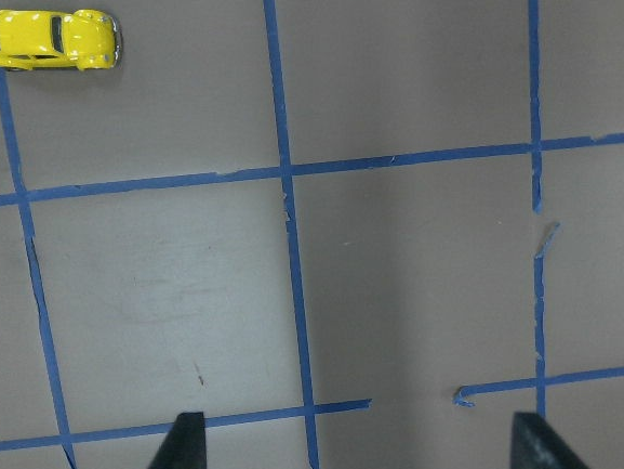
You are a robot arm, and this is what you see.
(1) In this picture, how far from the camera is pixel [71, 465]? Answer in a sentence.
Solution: Its depth is about 0.488 meters.
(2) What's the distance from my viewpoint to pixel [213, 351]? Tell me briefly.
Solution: 0.482 meters, roughly.
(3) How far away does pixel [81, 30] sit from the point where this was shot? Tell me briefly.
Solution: Roughly 0.414 meters from the viewpoint.
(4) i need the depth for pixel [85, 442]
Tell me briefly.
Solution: Roughly 0.485 meters from the viewpoint.
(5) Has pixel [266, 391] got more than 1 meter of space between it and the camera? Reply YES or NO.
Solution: NO
